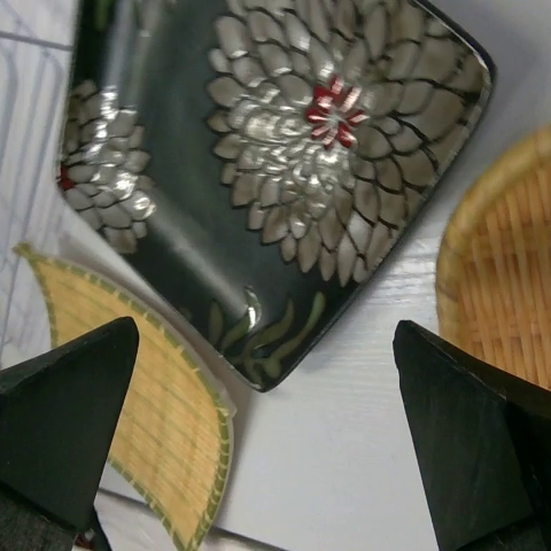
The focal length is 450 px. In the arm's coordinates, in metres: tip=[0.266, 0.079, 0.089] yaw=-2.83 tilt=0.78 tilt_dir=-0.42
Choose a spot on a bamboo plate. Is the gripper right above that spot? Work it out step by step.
Bamboo plate: at (537, 263)
Spot straight below the gripper: (346, 277)
Error right in the picture ≈ 0.068 m
Error up in the picture ≈ 0.019 m
Picture right, in the arm's axes = (cos(yaw), sin(yaw)) = (cos(-2.83), sin(-2.83)) = (-0.952, -0.307)
Picture up, in the arm's axes = (-sin(yaw), cos(yaw)) = (0.307, -0.952)
Move = error right × picture right + error up × picture up = 0.068 × (-0.952, -0.307) + 0.019 × (0.307, -0.952) = (-0.059, -0.039) m
Goal = tip + move = (0.266, 0.079) + (-0.059, -0.039) = (0.207, 0.040) m
Length of the move = √((-0.059)² + (-0.039)²) = 0.071 m
Lined up (within 0.02 m)? 0.071 ≥ 0.02, so no
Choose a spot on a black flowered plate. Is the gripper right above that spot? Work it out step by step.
Black flowered plate: at (256, 146)
Spot straight below the gripper: (346, 277)
Error right in the picture ≈ -0.056 m
Error up in the picture ≈ 0.049 m
Picture right, in the arm's axes = (cos(yaw), sin(yaw)) = (cos(-2.83), sin(-2.83)) = (-0.952, -0.307)
Picture up, in the arm's axes = (-sin(yaw), cos(yaw)) = (0.307, -0.952)
Move = error right × picture right + error up × picture up = -0.056 × (-0.952, -0.307) + 0.049 × (0.307, -0.952) = (0.068, -0.029) m
Goal = tip + move = (0.266, 0.079) + (0.068, -0.029) = (0.334, 0.050) m
Length of the move = √(0.068² + (-0.029)²) = 0.074 m
Lined up (within 0.02 m)? 0.074 ≥ 0.02, so no
